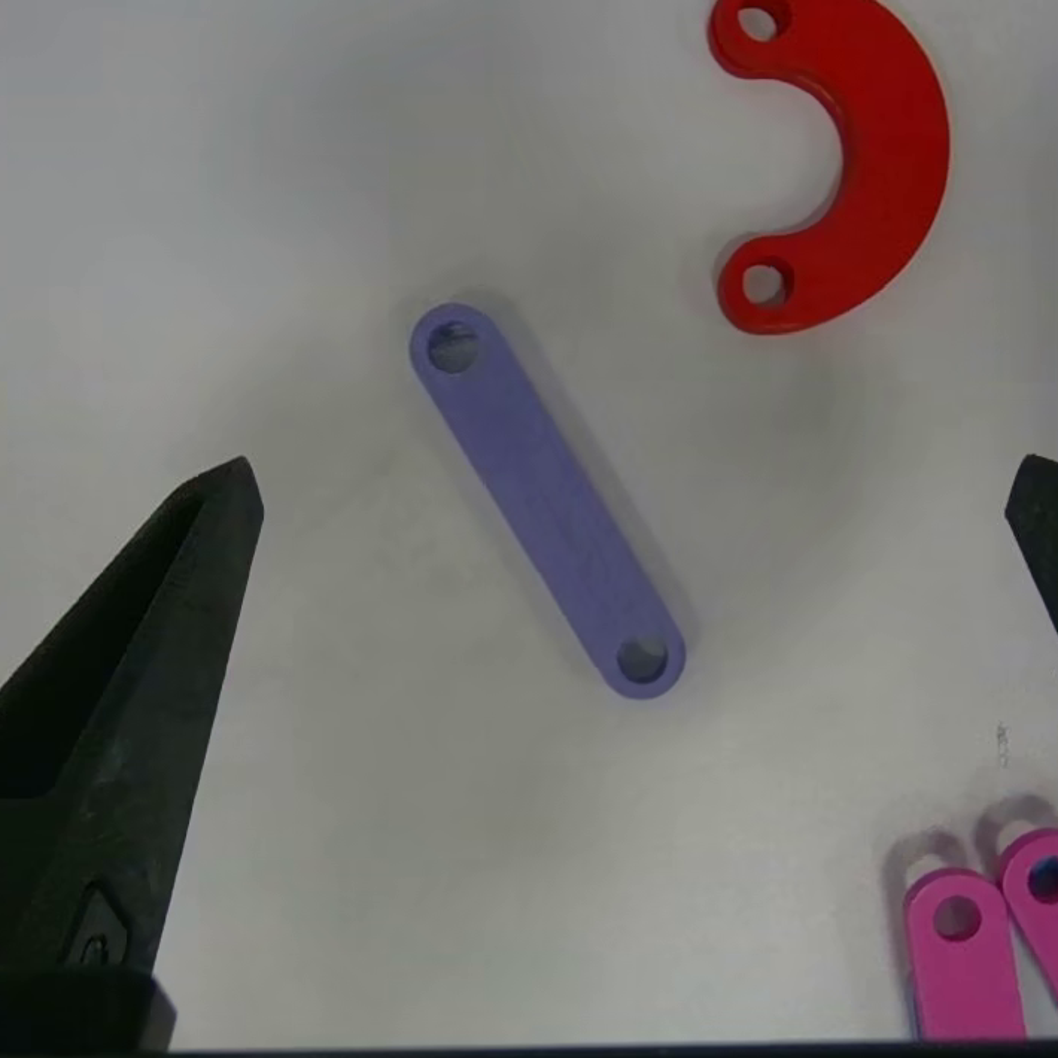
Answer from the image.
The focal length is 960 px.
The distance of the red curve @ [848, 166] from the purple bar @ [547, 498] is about 3.5 inches.
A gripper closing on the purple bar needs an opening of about 0.7 inches.
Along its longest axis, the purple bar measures 3.5 inches.
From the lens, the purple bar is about 7.4 inches away.
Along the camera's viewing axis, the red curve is 7.4 inches out.
